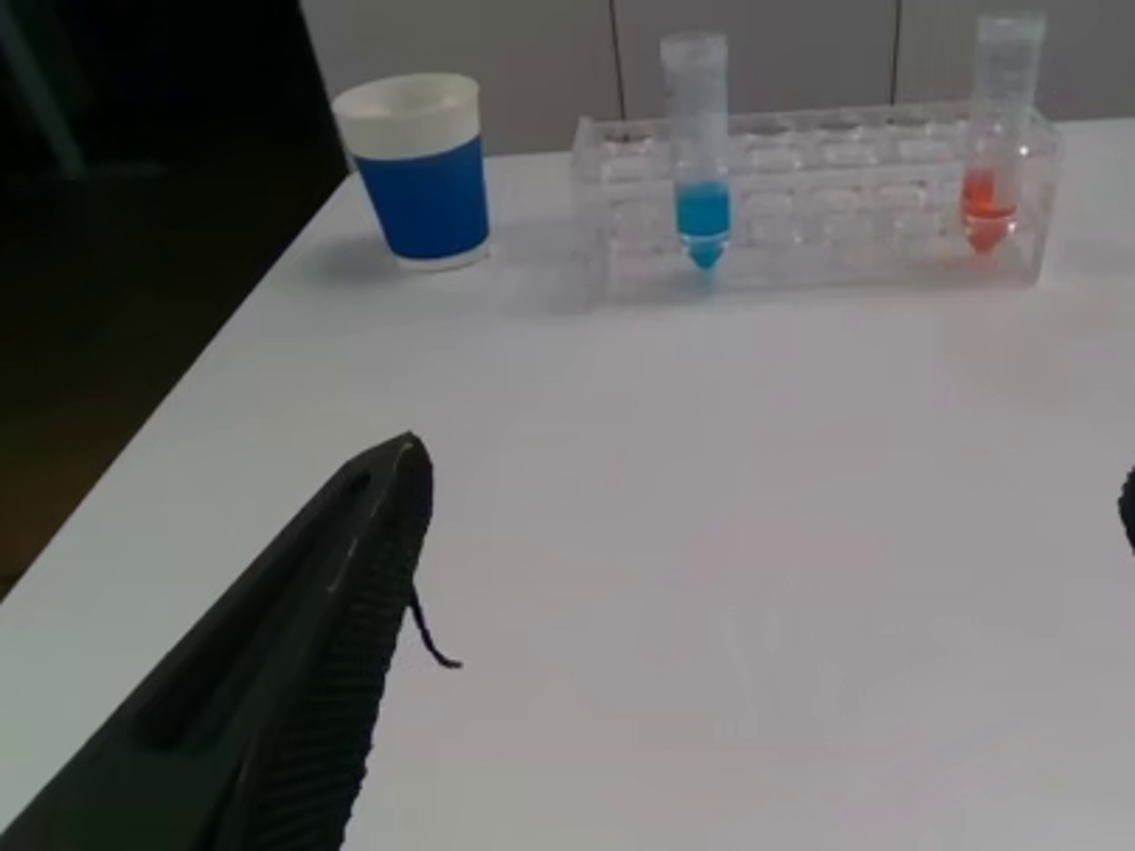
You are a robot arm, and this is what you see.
Question: What's the actual width across the cup at (411, 124)? Answer in mm. Leave out the unit.
Answer: 63

Question: I need the length of the cup at (411, 124). Answer in mm. Leave out the unit.
Answer: 106

Question: From where this photo was taken, how far away is the cup at (411, 124)? Answer in mm. Leave out the unit.
Answer: 462

Question: Work out how far the cup at (411, 124) is from the blue-pigment test tube at (692, 51). Answer in mm. Leave out the unit.
Answer: 151

